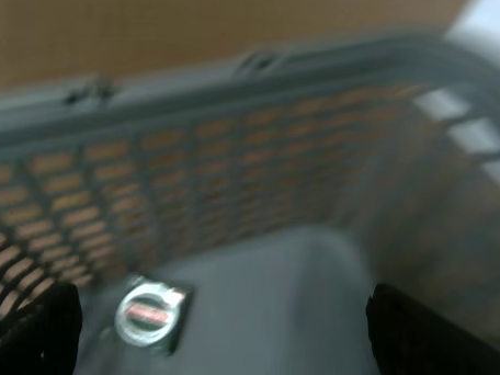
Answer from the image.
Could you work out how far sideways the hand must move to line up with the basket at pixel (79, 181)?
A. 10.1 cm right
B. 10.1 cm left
B.

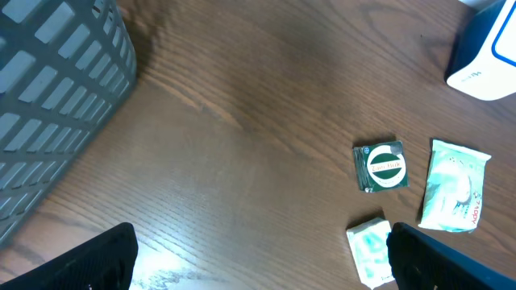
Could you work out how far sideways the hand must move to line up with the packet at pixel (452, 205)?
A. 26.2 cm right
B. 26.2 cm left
A.

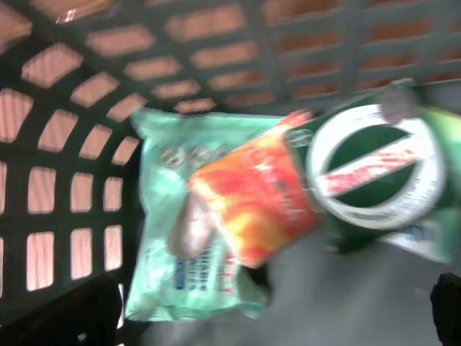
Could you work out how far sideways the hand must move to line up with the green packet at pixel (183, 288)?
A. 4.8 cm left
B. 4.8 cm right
A.

